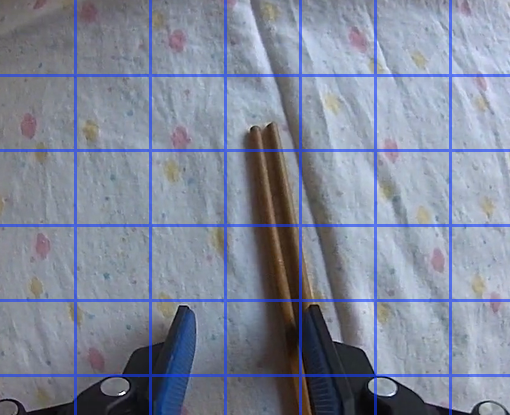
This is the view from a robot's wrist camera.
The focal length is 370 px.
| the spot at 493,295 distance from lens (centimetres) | 14.1 |
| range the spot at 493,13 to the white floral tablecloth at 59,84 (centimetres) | 22.2 |
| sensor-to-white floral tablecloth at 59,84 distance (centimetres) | 13.5 |
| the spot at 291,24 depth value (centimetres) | 14.3 |
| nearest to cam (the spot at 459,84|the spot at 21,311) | spot at 21,311 |
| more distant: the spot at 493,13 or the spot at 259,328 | spot at 493,13 |
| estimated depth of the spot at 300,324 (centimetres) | 12.8 |
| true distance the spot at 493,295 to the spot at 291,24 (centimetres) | 14.9 |
